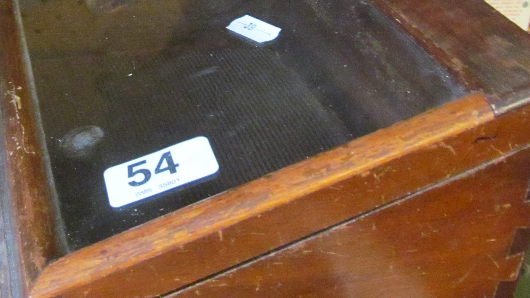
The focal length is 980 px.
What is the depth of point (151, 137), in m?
0.484
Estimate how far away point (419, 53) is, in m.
0.477
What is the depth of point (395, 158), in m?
0.440
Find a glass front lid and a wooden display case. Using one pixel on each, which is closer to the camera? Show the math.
Glass front lid: at (206, 67), depth ≈ 52.0 cm
Wooden display case: at (287, 187), depth ≈ 43.5 cm
Comparison: 43.5 < 52.0
Closer to the camera: wooden display case
